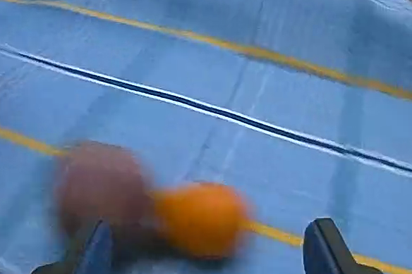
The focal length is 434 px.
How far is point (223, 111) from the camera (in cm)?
28.3
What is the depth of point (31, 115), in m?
0.267
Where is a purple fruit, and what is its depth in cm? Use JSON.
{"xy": [105, 190], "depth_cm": 16.8}
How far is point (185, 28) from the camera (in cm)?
35.9
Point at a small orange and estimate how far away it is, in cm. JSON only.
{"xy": [204, 219], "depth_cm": 18.5}
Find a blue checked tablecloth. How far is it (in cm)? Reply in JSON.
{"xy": [341, 82], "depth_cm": 31.8}
